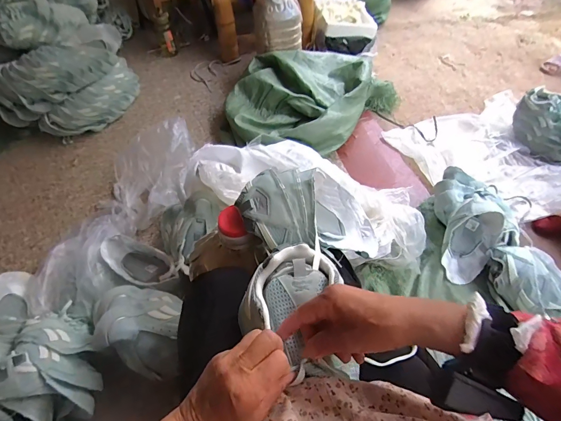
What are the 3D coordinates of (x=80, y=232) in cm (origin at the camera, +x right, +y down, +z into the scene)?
(-62.6, 6.8, 101.7)

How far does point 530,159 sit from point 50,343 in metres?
1.619

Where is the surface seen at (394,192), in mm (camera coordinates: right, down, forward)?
(325, -51, 928)

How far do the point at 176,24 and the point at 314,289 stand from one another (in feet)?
6.464

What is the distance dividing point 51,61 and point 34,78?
8.9cm

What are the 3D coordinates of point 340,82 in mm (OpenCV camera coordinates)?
(246, -524, 1328)

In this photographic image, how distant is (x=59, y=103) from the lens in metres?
1.287

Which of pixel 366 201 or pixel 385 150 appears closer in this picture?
pixel 366 201

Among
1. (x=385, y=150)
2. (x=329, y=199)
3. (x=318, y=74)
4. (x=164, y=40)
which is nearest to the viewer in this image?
(x=329, y=199)

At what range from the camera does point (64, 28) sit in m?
1.322

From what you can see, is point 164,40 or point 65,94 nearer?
point 65,94

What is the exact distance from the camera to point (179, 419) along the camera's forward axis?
0.977ft

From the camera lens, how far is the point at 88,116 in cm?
128.9

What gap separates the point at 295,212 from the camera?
48.7 cm

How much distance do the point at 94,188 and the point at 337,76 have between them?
1.039 meters

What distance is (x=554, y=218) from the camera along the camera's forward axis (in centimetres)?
100.1

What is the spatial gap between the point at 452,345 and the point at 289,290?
0.172m

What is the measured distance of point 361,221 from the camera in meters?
0.638

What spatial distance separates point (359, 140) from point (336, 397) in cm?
108.6

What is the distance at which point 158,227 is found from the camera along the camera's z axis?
1.021 m

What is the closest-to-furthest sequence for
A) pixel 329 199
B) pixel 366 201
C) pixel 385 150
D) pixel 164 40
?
pixel 329 199 → pixel 366 201 → pixel 385 150 → pixel 164 40

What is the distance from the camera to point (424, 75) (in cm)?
172.8
